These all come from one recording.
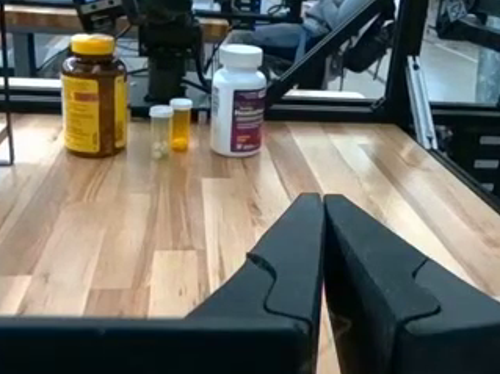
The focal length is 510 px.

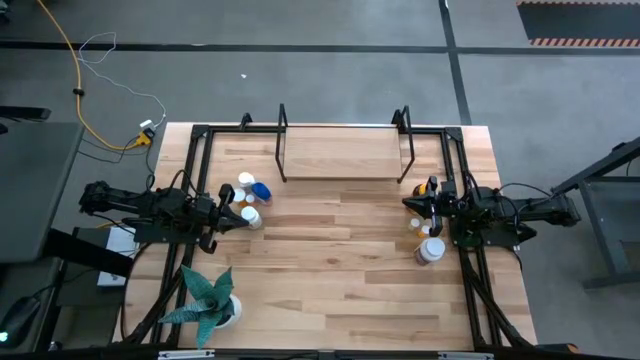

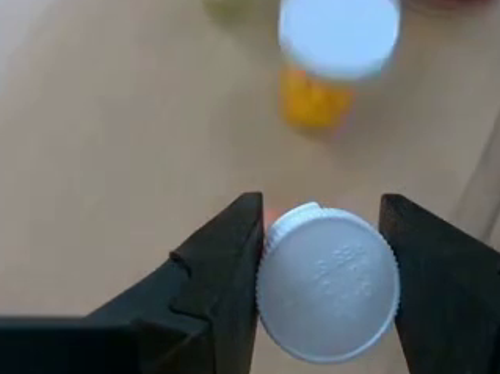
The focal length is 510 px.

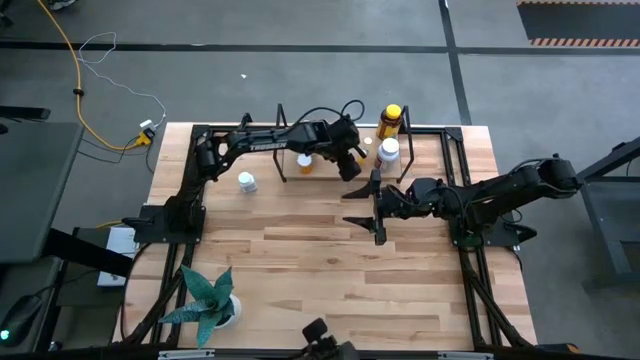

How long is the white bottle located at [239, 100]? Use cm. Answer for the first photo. 13.5 cm
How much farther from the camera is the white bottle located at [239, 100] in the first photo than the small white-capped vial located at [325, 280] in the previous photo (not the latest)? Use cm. 50.8 cm
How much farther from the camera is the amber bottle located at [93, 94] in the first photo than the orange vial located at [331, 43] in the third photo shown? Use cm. 46.2 cm
